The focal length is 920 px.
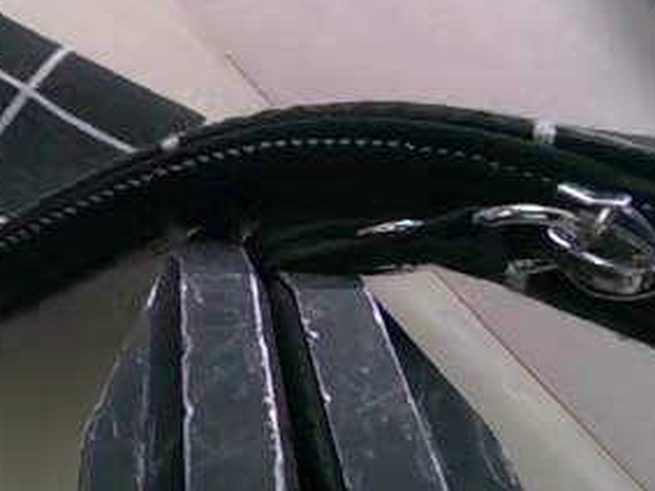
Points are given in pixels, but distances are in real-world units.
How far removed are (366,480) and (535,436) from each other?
0.474ft

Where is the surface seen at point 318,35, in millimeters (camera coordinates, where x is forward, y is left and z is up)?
(255, 3, 59)

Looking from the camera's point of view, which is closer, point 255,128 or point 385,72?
point 255,128

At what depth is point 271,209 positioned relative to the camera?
0.097 metres

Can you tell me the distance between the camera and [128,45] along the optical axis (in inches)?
8.83

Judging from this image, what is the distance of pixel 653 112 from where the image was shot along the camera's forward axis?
29.9cm

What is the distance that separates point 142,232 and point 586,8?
253mm

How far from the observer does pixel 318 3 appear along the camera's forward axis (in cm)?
26.3

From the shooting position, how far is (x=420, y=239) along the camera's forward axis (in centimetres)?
9.4

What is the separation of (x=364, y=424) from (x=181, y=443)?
0.013 metres

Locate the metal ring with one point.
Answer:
(579, 235)

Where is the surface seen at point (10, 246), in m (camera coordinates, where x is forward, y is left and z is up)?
(0.108, 0.039, 0.000)

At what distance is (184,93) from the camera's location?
22.1 centimetres

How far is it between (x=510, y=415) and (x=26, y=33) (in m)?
0.140

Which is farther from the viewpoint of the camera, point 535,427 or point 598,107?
point 598,107

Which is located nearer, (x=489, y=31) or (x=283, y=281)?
(x=283, y=281)

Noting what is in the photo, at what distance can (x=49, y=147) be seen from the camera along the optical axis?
0.194m

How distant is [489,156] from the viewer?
90 millimetres
